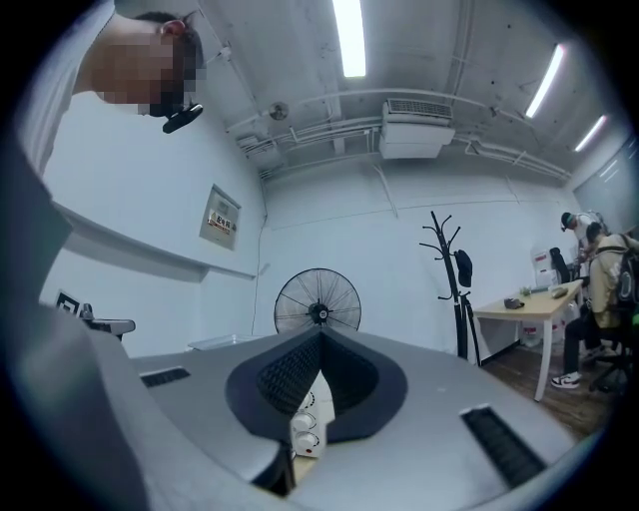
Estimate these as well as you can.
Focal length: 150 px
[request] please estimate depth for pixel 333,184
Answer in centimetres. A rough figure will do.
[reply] 203 centimetres.
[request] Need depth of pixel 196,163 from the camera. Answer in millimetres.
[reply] 993 millimetres.
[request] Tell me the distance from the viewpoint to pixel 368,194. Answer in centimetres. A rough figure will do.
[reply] 188 centimetres.
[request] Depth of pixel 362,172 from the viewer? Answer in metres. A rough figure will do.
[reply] 1.99 metres.
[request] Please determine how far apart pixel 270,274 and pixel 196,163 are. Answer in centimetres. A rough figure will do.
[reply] 145 centimetres.
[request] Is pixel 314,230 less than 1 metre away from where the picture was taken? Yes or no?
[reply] No.
